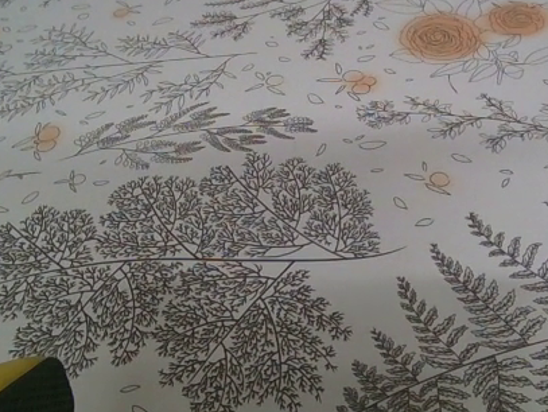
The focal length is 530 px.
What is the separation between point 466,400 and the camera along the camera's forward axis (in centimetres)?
15.0

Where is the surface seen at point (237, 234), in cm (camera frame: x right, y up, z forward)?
(-1.3, -1.1, 19.9)

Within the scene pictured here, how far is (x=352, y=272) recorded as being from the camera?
0.596ft

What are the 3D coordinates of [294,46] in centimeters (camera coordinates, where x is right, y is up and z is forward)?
(1.0, 8.2, 26.5)

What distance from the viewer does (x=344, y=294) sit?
17.7cm

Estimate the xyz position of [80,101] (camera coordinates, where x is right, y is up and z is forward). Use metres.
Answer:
(-0.095, 0.051, 0.262)

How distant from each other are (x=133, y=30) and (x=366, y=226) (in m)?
0.184

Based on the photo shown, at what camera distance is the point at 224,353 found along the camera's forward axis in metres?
0.171

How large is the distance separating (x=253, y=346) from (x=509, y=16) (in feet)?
0.684

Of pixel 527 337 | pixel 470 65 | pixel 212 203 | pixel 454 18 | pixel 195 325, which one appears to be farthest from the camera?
pixel 454 18

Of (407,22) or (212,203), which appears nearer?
(212,203)

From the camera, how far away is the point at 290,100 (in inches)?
9.46

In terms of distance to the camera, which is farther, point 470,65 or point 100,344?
point 470,65

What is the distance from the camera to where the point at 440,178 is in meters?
0.201

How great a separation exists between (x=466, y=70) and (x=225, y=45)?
0.123 m

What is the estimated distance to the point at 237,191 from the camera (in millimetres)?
212

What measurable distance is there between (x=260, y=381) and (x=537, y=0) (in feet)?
0.778

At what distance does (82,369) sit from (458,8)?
0.789ft

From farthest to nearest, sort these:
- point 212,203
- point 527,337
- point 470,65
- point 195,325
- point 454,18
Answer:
point 454,18 > point 470,65 > point 212,203 > point 195,325 > point 527,337

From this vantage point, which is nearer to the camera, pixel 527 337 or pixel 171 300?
pixel 527 337

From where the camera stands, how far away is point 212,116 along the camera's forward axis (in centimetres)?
24.1

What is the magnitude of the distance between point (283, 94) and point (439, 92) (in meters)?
0.071

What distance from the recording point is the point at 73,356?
0.179m
